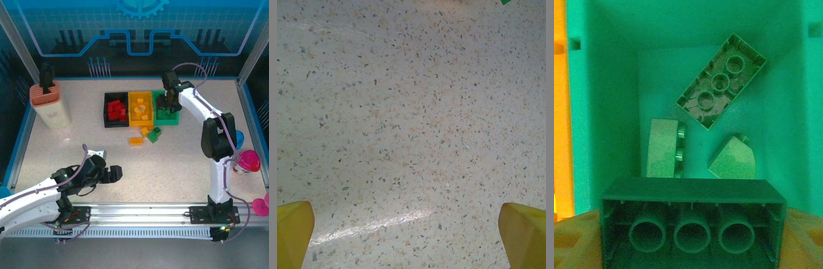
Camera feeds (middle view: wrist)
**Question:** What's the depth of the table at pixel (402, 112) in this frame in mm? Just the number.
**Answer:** 177

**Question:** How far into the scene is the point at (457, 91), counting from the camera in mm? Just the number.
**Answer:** 206

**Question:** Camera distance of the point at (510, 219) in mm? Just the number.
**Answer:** 85

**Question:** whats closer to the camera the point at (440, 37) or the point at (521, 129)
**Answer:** point at (440, 37)

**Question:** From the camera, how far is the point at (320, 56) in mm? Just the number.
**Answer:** 149

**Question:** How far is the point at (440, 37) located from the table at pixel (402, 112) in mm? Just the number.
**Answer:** 82

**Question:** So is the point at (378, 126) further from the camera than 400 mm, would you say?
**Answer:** Nope

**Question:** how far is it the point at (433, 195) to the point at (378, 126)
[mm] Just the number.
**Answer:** 76

